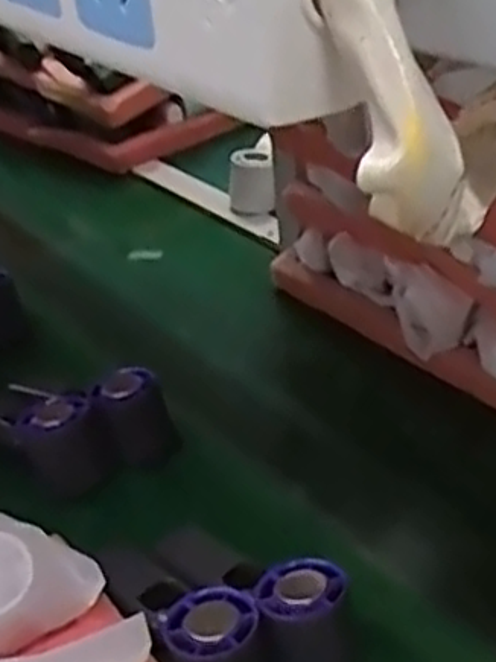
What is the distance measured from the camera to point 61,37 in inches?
9.79

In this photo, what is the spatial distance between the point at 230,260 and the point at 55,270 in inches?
10.06

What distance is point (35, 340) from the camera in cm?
101.0

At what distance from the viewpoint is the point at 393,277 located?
857mm

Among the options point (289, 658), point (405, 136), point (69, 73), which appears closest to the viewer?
point (405, 136)

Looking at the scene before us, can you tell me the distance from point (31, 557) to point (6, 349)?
46.9 cm

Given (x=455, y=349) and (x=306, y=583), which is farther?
(x=455, y=349)

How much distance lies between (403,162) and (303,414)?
873 millimetres

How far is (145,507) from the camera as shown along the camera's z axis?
74.2 cm

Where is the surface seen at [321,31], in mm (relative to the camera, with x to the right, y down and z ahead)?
(14, -54, 182)

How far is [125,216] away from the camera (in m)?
1.37

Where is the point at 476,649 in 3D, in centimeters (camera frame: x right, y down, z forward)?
(19.9, 27.6, 81.4)

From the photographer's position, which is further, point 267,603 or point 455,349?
point 455,349

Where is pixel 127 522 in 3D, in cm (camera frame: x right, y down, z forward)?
(-9.2, 14.6, 73.4)

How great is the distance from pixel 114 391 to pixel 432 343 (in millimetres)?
259

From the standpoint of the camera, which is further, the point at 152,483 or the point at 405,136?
the point at 152,483

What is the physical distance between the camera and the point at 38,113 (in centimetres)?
144.5

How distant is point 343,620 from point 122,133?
36.06 inches

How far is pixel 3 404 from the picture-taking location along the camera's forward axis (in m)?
0.80

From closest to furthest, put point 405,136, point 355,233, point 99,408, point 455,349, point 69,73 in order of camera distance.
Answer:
point 405,136 < point 99,408 < point 455,349 < point 355,233 < point 69,73

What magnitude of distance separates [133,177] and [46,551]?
84.3 cm

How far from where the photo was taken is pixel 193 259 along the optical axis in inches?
57.03

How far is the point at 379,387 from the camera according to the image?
102.2 cm
